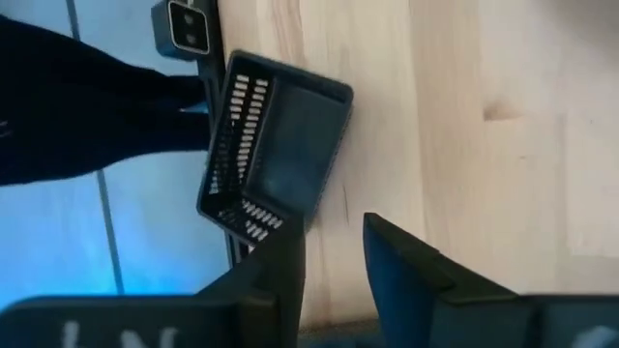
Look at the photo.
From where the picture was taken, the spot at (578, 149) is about 8 inches away.
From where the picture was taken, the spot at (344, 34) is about 10 inches away.
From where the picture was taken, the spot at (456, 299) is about 2 inches away.
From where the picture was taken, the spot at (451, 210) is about 10 inches away.
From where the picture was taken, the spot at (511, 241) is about 9 inches away.
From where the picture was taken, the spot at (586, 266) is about 8 inches away.
